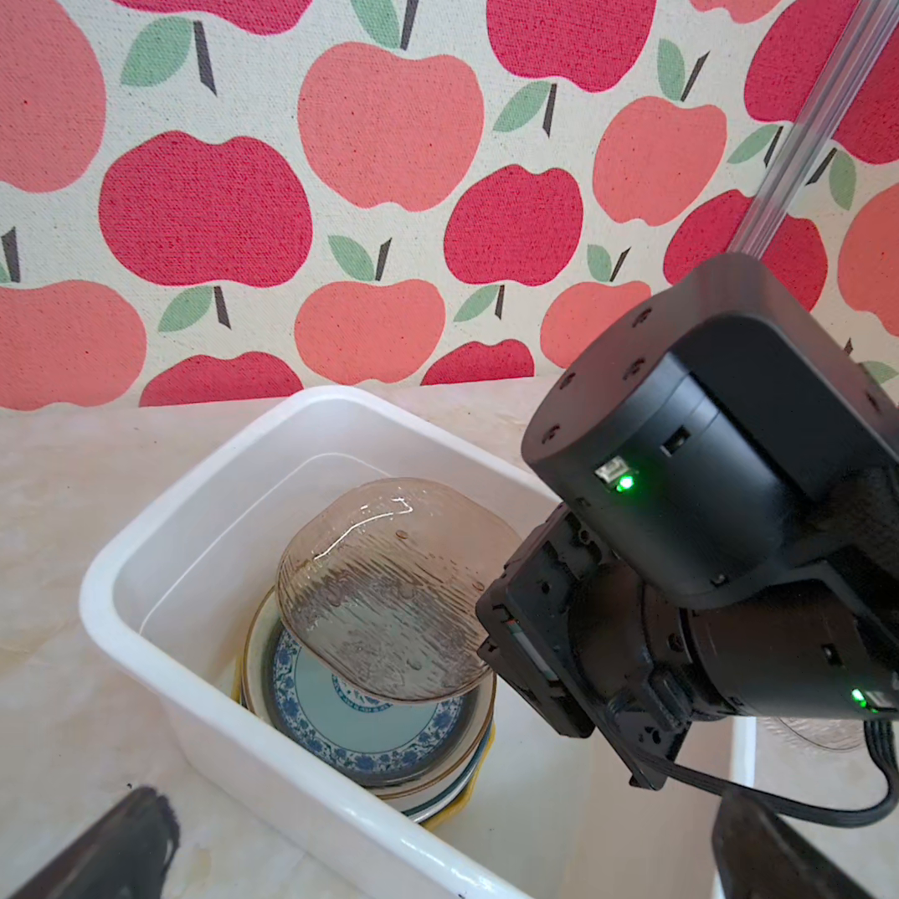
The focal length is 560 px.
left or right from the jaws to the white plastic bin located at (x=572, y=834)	right
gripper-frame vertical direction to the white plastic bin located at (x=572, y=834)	down
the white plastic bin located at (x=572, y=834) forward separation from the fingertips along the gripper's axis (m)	0.20
